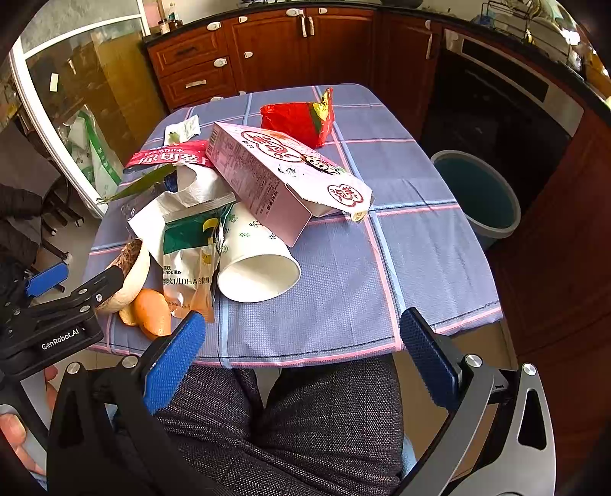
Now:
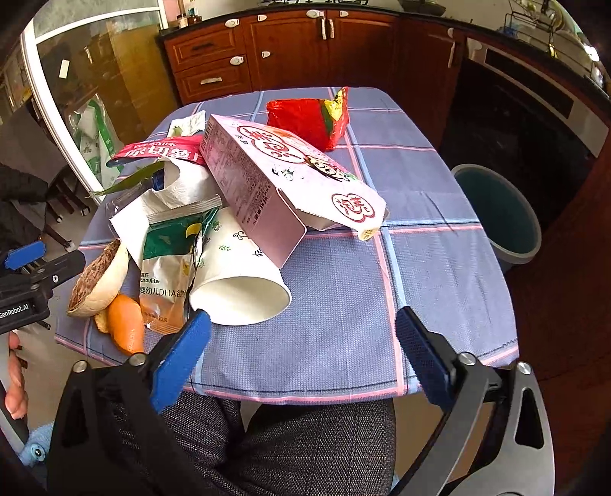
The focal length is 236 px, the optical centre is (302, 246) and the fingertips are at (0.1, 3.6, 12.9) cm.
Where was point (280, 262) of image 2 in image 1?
[291, 243]
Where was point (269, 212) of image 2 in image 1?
[279, 203]
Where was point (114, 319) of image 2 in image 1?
[140, 311]
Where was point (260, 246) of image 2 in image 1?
[273, 231]
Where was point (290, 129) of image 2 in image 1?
[283, 130]
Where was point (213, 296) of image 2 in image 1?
[235, 277]
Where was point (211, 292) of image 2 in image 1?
[234, 273]
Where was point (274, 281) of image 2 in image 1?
[288, 257]
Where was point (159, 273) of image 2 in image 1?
[180, 265]
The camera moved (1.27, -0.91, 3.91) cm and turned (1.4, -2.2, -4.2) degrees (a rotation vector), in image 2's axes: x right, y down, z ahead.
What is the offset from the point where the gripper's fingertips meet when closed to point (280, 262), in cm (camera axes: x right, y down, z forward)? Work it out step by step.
Match in image 1: (291, 243)
Lens distortion: small
Corrected for the turn = (291, 243) rotated by (-1.4, 2.2, 4.2) degrees = (300, 248)
Parallax in x = 300 - 280 = 20 px
Pixels from centre = 300 - 302 = -2 px
Depth = (focal length * move right - pixels from centre * move ahead) / parallax = (236 * 1.27 - (-2) * 3.91) / 20 = (299.72 - (-7.82)) / 20 = 307.54 / 20 = 15.4 cm
Right of the camera = (x - centre x) * depth / focal length = (280 - 302) * 15.4 / 236 = -1.4 cm
Down from the camera = (y - centre y) * depth / focal length = (262 - 246) * 15.4 / 236 = 1.0 cm
Offset = (right, down, depth) - fingertips = (-1.4, 1.0, 15.4) - (0.1, 3.6, 12.9) = (-1.5, -2.6, 2.5) cm
Would closing now pinch that exact spot? no
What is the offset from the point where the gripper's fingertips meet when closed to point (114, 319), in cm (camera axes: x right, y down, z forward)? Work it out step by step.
Match in image 1: (140, 311)
Lens distortion: too large to triangulate
Depth ≈ 15.4 cm
Right of the camera ≈ -17.0 cm
Down from the camera ≈ 6.6 cm
Offset = (right, down, depth) - fingertips = (-17.0, 6.6, 15.4) - (0.1, 3.6, 12.9) = (-17.1, 3.0, 2.5) cm
Would closing now pinch that exact spot? no
